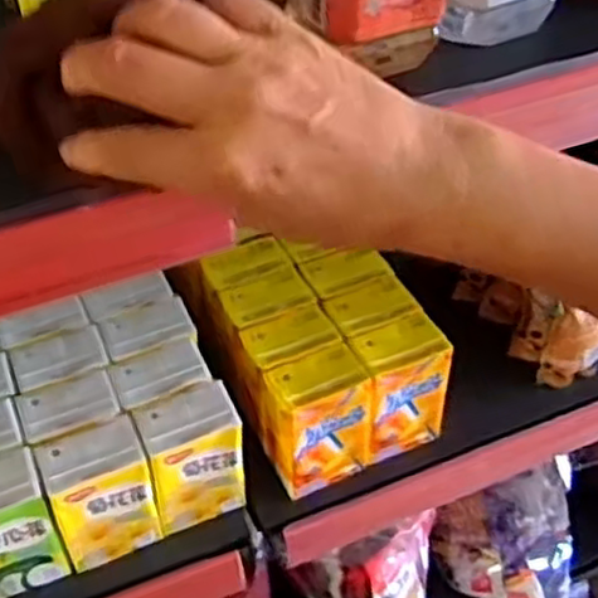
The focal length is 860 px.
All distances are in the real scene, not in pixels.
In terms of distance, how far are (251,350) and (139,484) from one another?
123 millimetres

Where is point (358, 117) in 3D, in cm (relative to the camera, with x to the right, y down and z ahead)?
(2.1, -6.5, 30.7)

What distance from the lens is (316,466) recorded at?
639 millimetres

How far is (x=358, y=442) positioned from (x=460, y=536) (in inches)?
15.91

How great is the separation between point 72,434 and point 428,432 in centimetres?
27.9

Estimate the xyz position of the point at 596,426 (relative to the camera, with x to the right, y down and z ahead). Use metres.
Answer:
(0.326, 0.139, 0.972)

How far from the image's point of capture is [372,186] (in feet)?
1.004

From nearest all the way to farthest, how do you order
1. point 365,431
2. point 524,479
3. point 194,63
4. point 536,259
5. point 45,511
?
point 194,63 < point 536,259 < point 45,511 < point 365,431 < point 524,479

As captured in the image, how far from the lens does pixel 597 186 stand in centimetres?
33.1

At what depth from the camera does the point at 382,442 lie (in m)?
0.660

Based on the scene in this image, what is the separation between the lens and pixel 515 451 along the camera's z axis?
985mm

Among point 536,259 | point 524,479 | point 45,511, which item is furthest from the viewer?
point 524,479

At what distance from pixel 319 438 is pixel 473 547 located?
45.1 centimetres

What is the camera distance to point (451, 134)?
1.051 feet

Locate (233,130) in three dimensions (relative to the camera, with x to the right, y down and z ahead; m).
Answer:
(-0.022, -0.057, 0.289)

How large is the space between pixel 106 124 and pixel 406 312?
360 millimetres

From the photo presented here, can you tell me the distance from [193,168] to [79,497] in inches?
12.80

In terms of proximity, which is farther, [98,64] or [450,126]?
[450,126]

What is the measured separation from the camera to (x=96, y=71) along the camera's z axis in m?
0.293

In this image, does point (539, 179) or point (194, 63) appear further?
point (539, 179)

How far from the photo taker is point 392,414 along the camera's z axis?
64.6 centimetres

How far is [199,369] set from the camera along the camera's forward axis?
1.967ft
